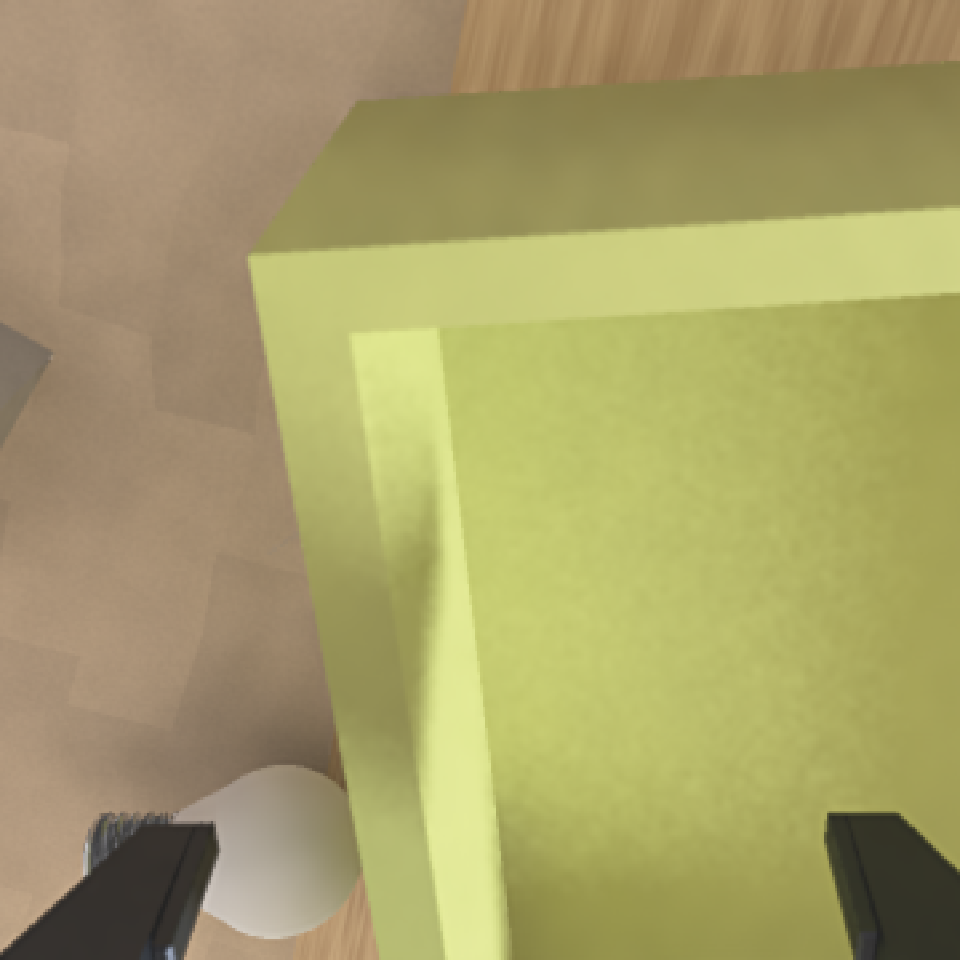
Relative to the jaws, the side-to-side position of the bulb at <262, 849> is 0.043 m to the left.
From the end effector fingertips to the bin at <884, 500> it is 0.078 m.
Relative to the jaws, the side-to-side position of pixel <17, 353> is 0.073 m to the left.
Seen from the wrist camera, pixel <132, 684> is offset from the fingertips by 0.069 m to the left.
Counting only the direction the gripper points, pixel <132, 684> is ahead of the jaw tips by 0.050 m.
